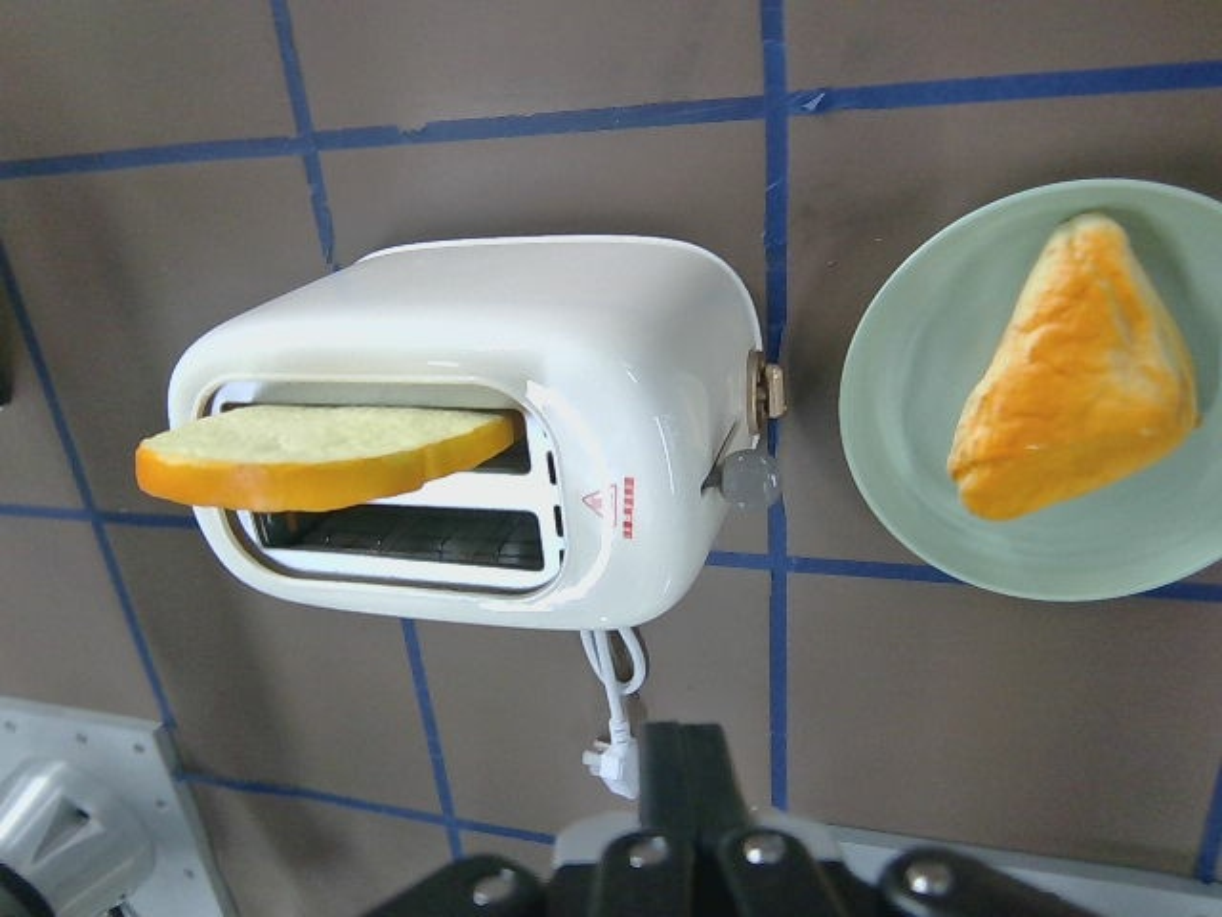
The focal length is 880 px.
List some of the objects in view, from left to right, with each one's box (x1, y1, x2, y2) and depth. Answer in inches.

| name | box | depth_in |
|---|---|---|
| bread slice | [136, 405, 519, 512] | 10.5 |
| white toaster | [168, 237, 777, 629] | 11.8 |
| light green plate | [840, 180, 1222, 600] | 16.3 |
| bread slice | [947, 214, 1199, 520] | 14.3 |

